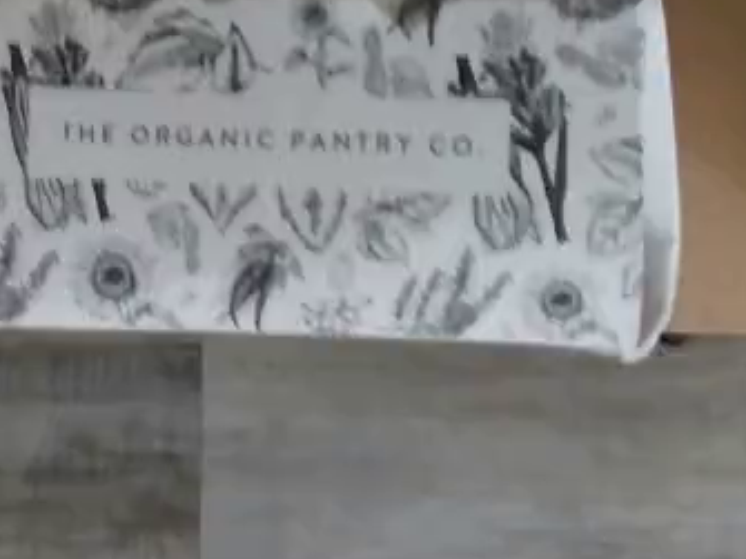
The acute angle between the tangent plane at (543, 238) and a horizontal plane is 16 degrees.
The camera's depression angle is 87 degrees.
